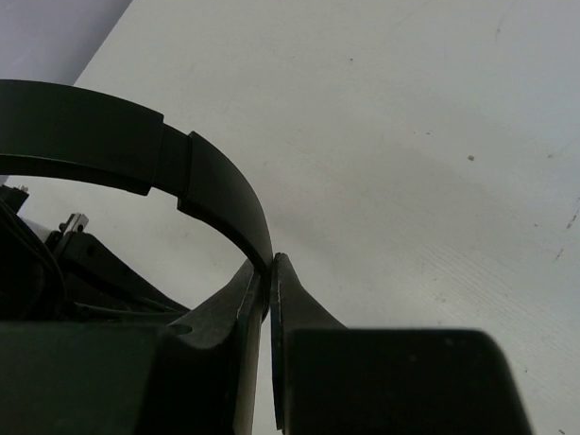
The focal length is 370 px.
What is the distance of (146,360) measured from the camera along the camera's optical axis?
33 mm

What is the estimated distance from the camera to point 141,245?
0.553m

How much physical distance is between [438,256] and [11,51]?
2.590 ft

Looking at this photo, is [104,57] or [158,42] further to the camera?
[104,57]

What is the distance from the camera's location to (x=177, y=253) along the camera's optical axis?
524 mm

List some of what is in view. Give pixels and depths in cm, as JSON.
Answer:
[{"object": "thin headband", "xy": [210, 190], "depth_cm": 9.6}]

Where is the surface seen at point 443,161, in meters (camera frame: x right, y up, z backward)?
(0.173, 0.063, -0.418)

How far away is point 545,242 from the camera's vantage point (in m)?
0.360

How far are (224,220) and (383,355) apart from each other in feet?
0.225

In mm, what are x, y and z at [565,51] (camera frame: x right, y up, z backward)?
(297, 179, -399)

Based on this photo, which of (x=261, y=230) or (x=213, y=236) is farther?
(x=213, y=236)

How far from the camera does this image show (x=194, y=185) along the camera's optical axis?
0.297ft

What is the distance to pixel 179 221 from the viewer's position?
53.6cm

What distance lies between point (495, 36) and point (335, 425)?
519mm

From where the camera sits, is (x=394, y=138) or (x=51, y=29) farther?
(x=51, y=29)

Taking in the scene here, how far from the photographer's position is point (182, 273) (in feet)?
1.678

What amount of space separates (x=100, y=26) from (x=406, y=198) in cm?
70.9

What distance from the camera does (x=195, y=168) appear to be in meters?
0.094
